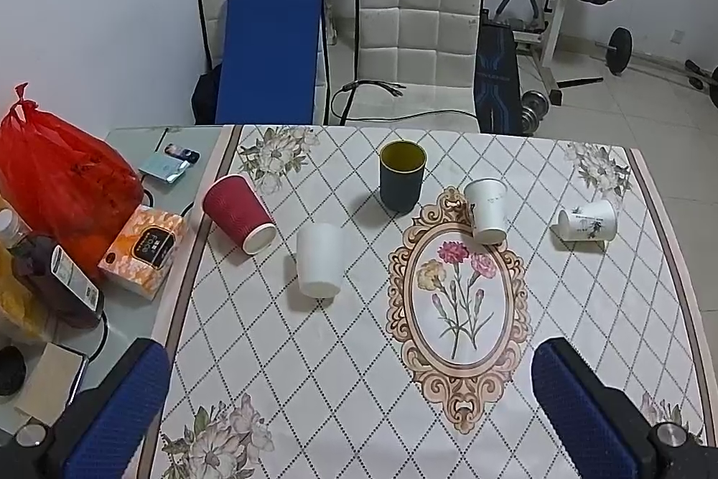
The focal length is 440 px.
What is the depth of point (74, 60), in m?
0.746
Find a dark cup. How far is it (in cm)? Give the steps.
Position in the image: (403, 159)
Edges: (402, 141), (402, 214)
Apparent size = 214 − 141 = 73 px
True size ≈ 12.4 cm
Depth = focal length × true size / apparent size = 440 × 12.4 / 73 = 74.7 cm
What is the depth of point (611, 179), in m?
0.797
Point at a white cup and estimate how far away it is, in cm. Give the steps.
Position in the image: (319, 239)
Edges: (319, 223), (319, 299)
Apparent size = 299 − 223 = 76 px
True size ≈ 11.2 cm
Depth = focal length × true size / apparent size = 440 × 11.2 / 76 = 64.8 cm
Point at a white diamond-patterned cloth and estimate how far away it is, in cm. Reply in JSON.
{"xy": [295, 414], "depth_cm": 54.5}
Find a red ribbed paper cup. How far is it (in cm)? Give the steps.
Position in the image: (235, 207)
Edges: (213, 183), (271, 241)
Apparent size = √((271 − 213)² + (241 − 183)²) = 82 px
True size ≈ 13.4 cm
Depth = focal length × true size / apparent size = 440 × 13.4 / 82 = 71.9 cm
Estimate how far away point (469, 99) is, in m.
1.455
